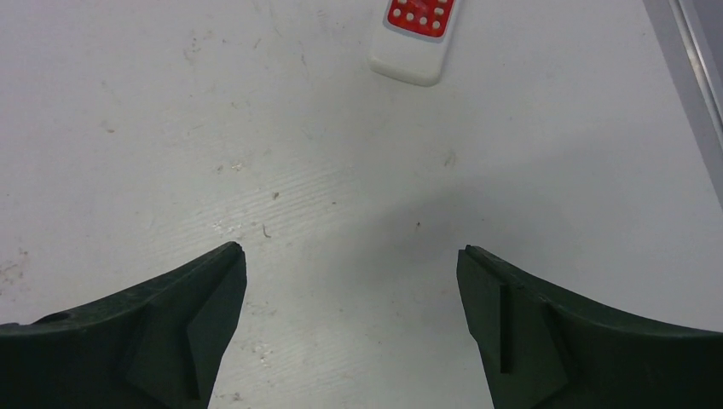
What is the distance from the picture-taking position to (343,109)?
0.273 meters

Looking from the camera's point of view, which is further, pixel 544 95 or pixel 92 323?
pixel 544 95

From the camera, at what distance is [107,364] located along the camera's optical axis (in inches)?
2.60

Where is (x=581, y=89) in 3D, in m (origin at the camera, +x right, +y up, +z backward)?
(0.168, 0.086, -0.275)

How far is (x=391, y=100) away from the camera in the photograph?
0.899 ft

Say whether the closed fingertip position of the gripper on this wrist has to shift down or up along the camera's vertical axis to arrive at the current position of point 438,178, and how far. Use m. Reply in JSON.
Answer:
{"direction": "up", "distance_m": 0.037}

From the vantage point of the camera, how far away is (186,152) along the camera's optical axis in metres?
0.272

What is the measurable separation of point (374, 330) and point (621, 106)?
25.0cm

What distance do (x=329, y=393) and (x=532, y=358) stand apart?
0.218m

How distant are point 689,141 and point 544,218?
0.126m

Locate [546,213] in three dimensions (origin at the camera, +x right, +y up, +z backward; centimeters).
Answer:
(13.9, -0.7, -27.3)

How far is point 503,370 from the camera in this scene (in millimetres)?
105

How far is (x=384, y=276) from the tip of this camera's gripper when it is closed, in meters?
0.129

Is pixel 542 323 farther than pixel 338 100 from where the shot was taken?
No

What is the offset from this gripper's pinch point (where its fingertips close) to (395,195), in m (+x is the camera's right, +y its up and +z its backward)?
(0.030, 0.024, -0.123)

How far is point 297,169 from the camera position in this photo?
0.272 meters

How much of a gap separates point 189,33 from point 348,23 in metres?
0.118

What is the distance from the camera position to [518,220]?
27.3cm

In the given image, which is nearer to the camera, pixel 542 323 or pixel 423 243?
pixel 542 323

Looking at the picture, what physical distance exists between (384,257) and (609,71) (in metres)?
0.220

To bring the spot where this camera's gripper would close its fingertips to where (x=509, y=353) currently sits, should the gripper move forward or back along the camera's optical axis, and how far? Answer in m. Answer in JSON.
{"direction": "back", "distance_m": 0.049}

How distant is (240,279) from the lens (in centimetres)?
14.3

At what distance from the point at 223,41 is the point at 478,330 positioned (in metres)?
0.262

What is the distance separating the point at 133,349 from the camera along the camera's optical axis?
0.074 meters

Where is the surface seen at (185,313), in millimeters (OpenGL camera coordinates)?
(-45, -29, -96)
